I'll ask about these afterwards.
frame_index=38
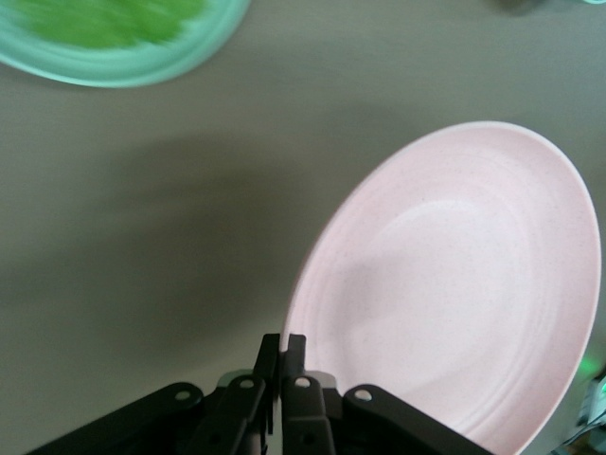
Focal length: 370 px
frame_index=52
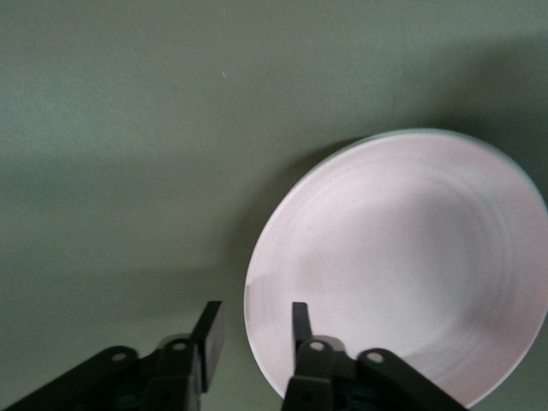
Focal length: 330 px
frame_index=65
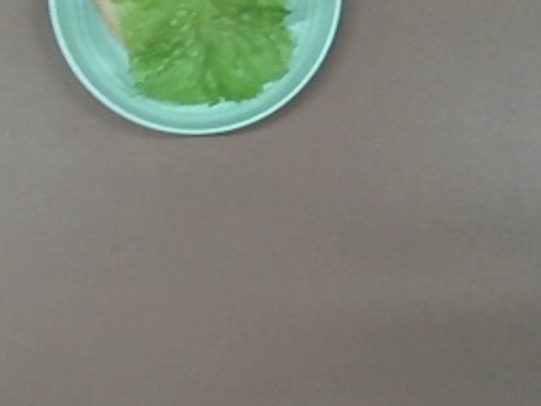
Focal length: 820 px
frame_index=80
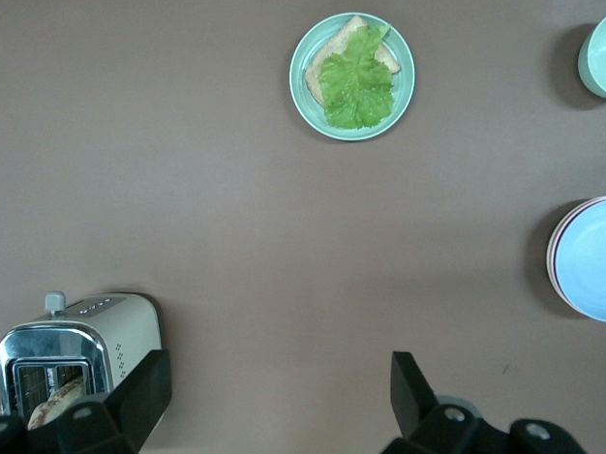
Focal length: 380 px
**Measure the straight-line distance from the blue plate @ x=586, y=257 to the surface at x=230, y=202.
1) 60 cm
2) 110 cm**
1

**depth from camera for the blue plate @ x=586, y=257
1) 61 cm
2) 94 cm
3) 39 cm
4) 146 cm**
1

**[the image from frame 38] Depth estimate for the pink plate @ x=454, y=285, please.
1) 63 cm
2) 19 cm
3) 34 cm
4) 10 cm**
2

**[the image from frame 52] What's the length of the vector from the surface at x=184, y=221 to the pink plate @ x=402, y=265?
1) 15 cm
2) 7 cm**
1

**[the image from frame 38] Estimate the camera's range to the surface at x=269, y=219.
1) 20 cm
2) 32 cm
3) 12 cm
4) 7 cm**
2

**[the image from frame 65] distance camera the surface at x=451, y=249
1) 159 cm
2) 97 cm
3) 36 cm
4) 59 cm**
4

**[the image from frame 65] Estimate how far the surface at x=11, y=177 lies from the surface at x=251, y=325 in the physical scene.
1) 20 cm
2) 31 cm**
1

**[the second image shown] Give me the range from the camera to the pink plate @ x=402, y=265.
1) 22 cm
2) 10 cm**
1

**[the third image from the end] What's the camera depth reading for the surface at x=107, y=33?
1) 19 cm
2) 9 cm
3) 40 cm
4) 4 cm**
1

